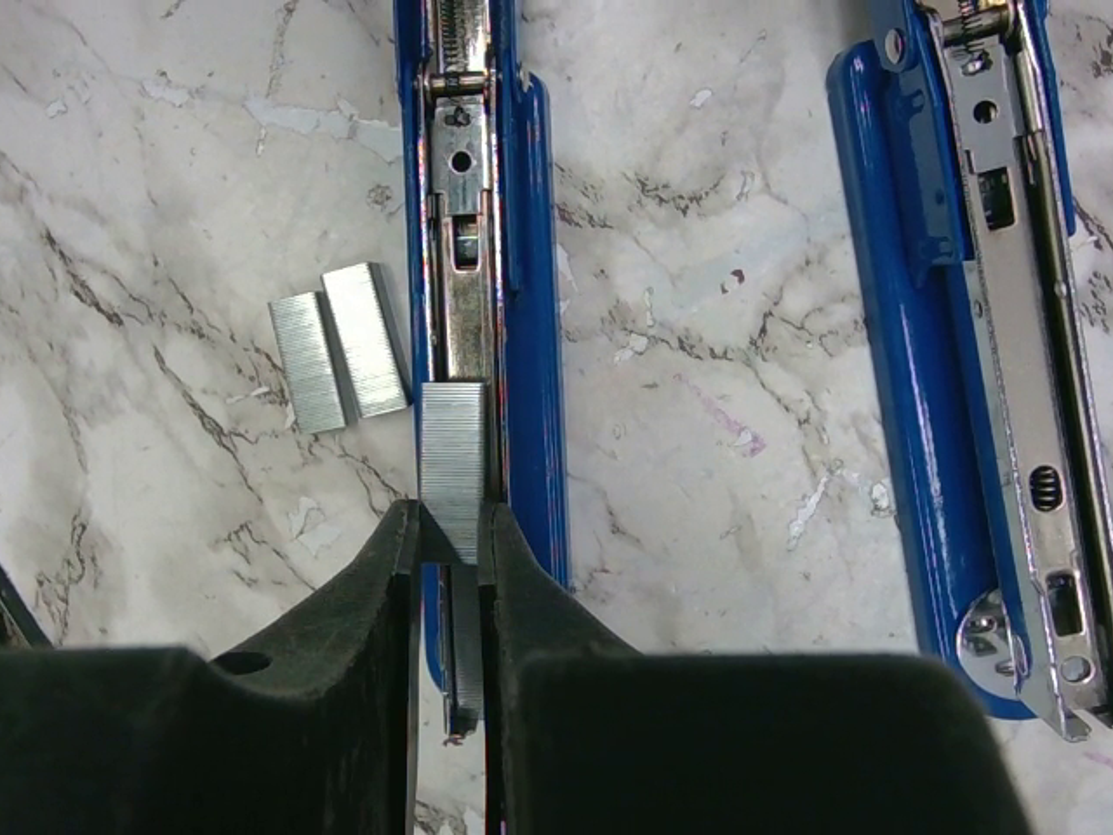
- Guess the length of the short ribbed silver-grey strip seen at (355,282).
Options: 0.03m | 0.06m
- 0.03m
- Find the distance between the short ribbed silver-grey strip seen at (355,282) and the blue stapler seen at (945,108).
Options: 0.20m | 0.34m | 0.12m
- 0.12m
